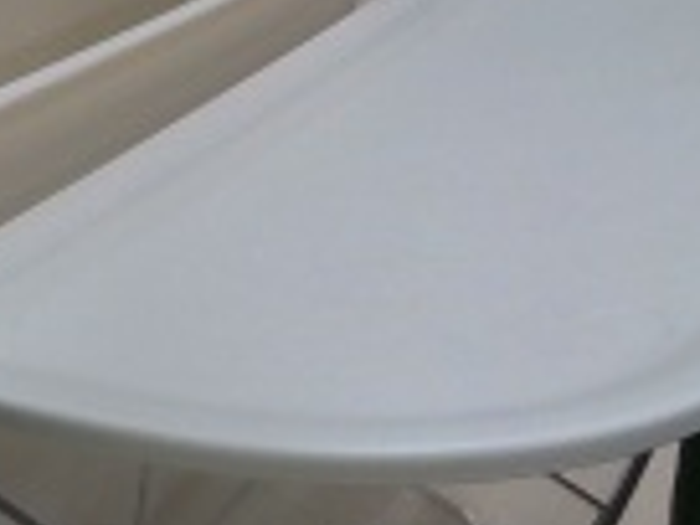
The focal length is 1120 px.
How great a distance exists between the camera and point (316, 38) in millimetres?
203

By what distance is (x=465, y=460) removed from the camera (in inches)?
3.39

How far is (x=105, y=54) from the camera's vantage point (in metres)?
0.145

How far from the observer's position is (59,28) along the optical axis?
240mm
